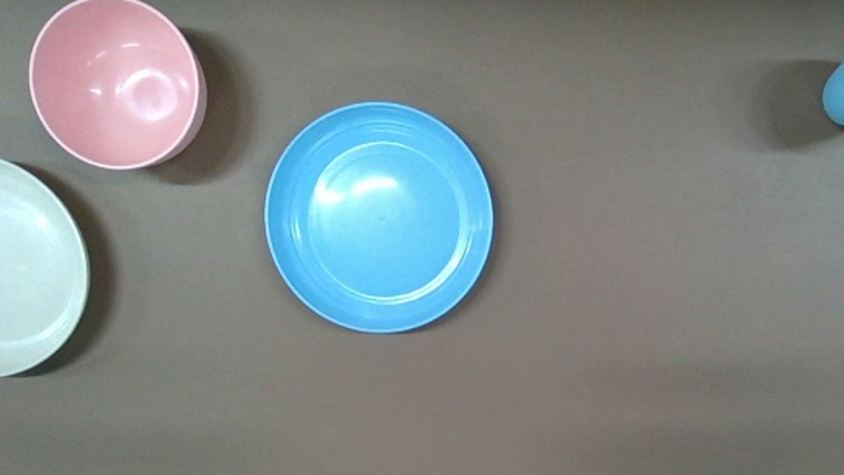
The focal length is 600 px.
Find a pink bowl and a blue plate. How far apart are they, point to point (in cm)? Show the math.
Pink bowl: pixel (118, 87), depth ≈ 51.6 cm
Blue plate: pixel (379, 218), depth ≈ 54.0 cm
Offset across the image ≈ 25.0 cm
Depth offset = 54.0 - 51.6 = 2.4 cm
Distance = √(offset across the image² + depth offset²) = √(25.0² + 2.4²) = 25.1 cm
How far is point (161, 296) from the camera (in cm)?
55.3
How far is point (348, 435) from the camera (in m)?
0.568
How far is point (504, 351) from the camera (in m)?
0.559
